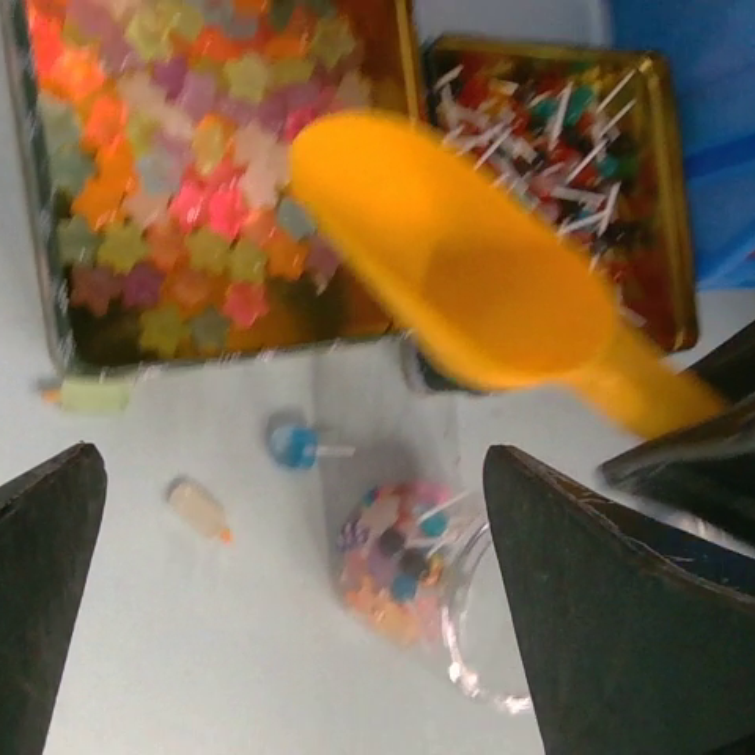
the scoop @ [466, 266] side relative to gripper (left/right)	right
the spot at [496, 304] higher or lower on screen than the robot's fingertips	higher
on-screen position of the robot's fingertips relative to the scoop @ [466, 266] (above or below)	below
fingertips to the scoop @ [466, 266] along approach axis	9.8cm
